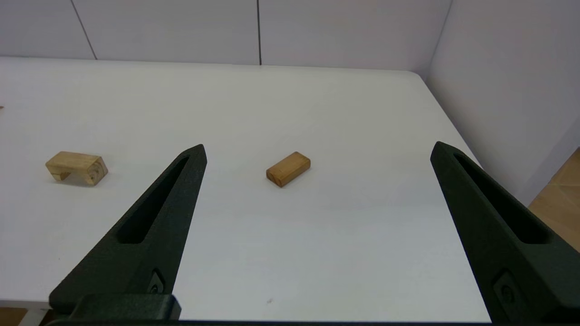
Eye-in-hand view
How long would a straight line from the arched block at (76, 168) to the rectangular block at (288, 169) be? Looks like 262 millimeters.
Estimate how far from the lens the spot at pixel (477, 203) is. It's 91 millimeters away.
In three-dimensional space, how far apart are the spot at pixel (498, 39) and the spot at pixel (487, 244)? Close to 503 millimeters.
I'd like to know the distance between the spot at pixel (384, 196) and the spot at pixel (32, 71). About 779 millimeters.
